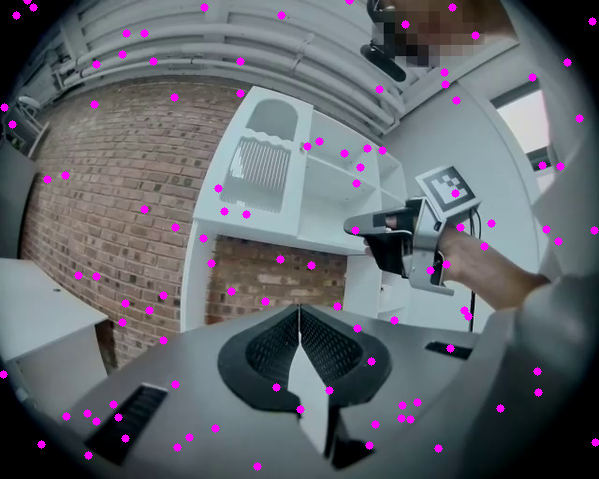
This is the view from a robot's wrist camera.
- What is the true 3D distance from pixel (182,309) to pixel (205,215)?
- 261 mm.
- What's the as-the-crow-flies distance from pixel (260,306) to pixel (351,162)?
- 1033 mm.
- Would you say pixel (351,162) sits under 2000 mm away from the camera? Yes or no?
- Yes.
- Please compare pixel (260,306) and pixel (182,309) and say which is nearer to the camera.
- Pixel (182,309).
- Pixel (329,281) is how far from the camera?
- 821 mm.
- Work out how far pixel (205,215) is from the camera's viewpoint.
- 333 mm.
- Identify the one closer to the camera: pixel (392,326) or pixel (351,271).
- Pixel (392,326).
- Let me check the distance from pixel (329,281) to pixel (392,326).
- 797 mm.
